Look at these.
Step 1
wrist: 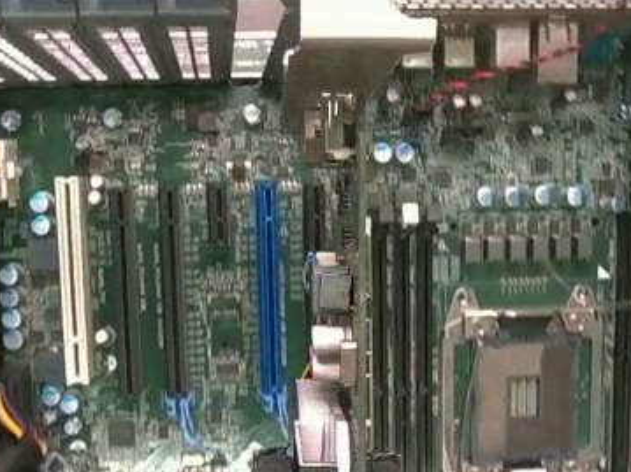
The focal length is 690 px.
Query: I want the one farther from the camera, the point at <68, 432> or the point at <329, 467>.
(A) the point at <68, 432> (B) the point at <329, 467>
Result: A
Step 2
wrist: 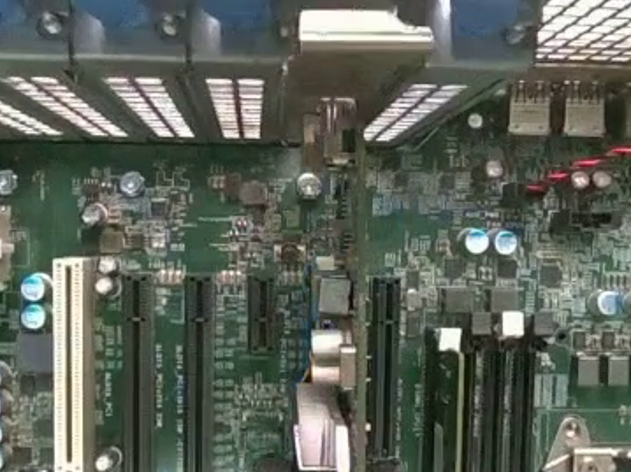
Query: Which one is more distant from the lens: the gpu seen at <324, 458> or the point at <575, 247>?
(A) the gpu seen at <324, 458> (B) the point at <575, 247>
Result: B
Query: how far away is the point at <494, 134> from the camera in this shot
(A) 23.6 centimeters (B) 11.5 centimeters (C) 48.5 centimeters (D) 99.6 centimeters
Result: A
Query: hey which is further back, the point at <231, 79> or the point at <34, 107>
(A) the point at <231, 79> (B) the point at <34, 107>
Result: B
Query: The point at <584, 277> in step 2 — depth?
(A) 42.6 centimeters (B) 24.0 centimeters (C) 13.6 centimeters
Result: B
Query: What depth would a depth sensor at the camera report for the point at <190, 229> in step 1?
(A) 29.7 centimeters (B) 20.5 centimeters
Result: A
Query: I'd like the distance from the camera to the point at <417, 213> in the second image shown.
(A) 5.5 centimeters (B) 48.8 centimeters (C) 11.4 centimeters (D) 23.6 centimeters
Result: D
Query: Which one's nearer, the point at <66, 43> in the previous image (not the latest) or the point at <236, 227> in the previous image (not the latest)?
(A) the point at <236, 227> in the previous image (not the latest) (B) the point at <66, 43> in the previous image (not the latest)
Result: B
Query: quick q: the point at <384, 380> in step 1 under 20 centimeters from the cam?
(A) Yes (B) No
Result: B
